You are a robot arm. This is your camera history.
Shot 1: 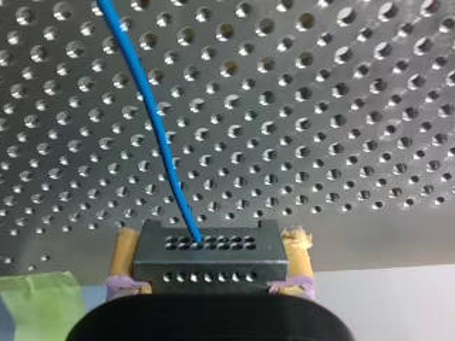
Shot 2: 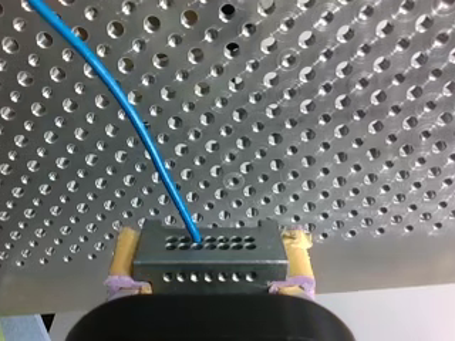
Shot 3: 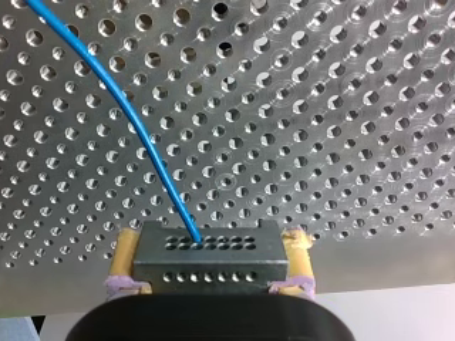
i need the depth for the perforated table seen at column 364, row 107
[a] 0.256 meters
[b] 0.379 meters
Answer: a
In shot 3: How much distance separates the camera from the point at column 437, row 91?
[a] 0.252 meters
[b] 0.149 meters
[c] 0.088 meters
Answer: a
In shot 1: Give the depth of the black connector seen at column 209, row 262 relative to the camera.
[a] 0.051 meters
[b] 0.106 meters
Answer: b
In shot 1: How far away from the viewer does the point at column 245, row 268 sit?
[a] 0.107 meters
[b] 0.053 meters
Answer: a
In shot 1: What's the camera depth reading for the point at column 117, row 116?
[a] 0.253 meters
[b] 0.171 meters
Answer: a
